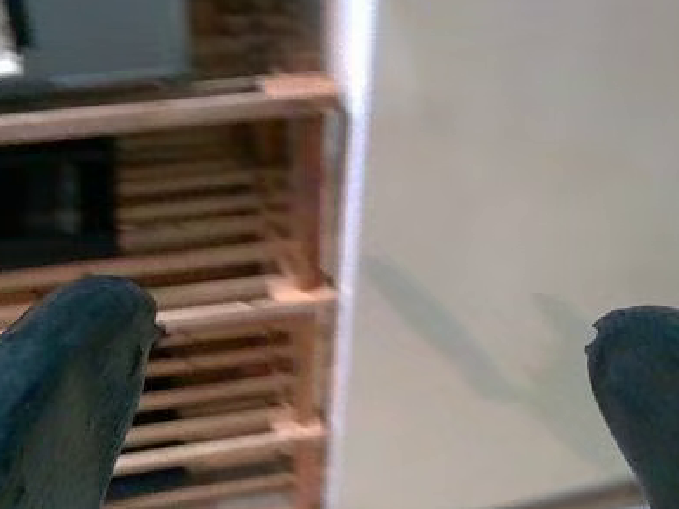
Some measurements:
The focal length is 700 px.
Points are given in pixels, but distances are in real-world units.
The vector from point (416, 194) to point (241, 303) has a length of 19 cm.
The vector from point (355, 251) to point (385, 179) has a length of 7 cm.
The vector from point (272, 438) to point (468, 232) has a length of 31 cm.
